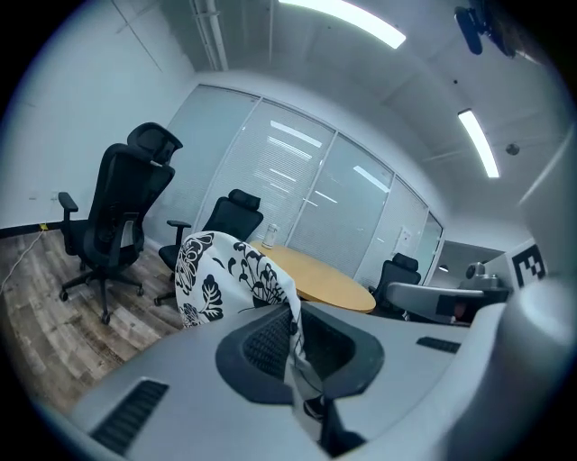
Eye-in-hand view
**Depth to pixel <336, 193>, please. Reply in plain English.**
The z-distance from the camera to pixel <336, 193> is 157 cm.

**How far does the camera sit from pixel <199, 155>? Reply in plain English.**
The distance from the camera to pixel <199, 155> is 131 cm.

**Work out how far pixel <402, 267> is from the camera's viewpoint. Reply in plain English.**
Along the camera's viewing axis, pixel <402, 267> is 139 cm out.

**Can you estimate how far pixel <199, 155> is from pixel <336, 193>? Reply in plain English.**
The straight-line distance between pixel <336, 193> and pixel <199, 155> is 172 cm.

